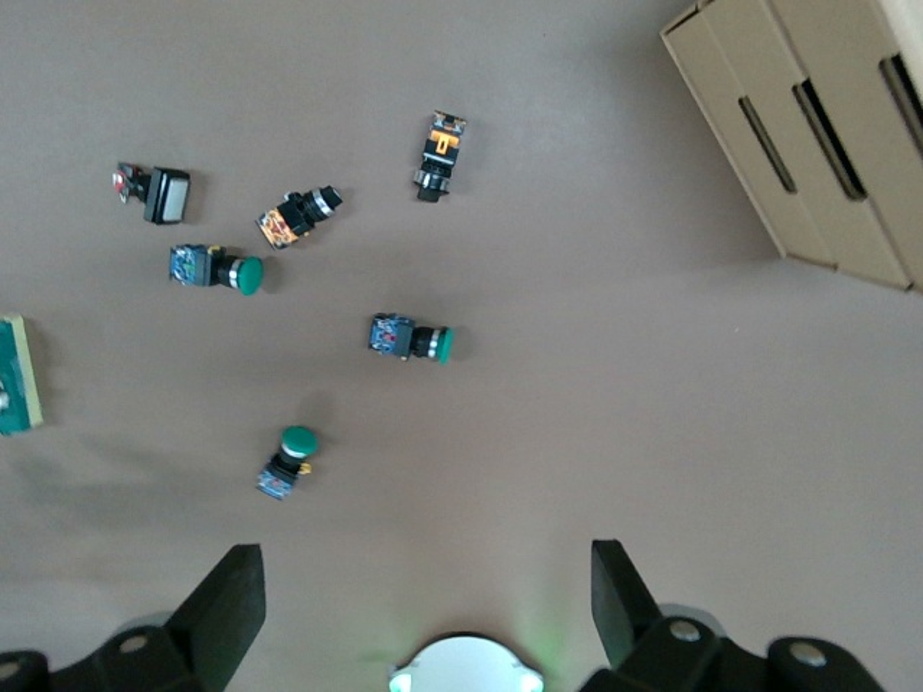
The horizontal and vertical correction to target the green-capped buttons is 1.6 inches left and 0.9 inches up.
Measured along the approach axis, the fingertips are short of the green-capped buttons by 15.1 inches.
